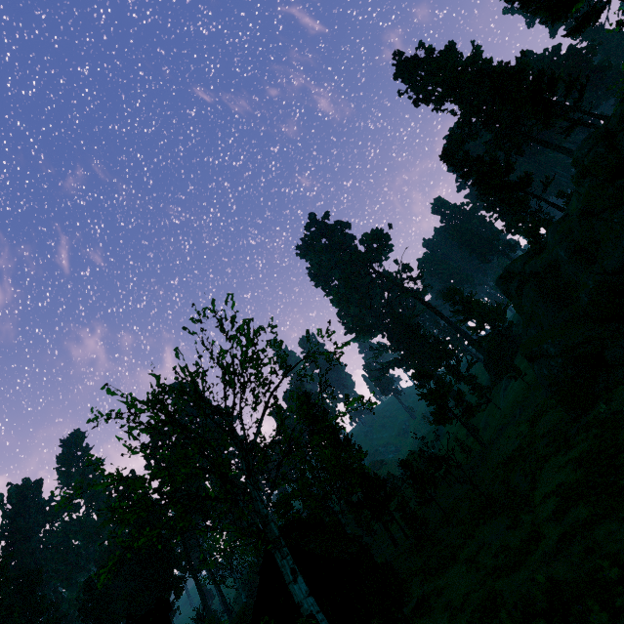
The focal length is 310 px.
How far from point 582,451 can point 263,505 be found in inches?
606

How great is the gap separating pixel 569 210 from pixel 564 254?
7.12 metres

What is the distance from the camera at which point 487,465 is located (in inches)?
1287

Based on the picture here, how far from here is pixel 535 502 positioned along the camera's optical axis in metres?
16.4

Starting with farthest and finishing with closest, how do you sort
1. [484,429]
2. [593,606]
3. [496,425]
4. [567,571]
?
[484,429], [496,425], [567,571], [593,606]

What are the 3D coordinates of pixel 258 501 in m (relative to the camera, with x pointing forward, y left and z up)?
(13.57, 2.34, -8.24)

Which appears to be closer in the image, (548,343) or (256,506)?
(256,506)

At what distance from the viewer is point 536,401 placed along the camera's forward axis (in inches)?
1261

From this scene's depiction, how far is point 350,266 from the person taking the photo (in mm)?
71410

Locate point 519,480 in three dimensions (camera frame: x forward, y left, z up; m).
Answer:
(20.47, -13.56, -11.08)

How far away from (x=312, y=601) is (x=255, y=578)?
78934mm

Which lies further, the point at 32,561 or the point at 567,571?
the point at 32,561

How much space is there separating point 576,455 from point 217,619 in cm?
8695

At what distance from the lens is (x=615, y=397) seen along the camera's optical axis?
1714 centimetres

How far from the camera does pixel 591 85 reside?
73.0 m

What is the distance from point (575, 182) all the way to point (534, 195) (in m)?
9.52

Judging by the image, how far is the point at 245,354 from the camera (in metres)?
13.5

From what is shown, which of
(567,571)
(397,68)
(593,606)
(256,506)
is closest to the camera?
(593,606)

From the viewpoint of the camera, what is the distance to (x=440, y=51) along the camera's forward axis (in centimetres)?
5153

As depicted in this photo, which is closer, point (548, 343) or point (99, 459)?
point (99, 459)

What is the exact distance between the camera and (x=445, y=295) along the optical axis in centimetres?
5861

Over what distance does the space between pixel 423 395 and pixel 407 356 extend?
110ft

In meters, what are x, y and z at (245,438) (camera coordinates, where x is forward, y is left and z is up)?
(14.26, 3.04, -5.81)
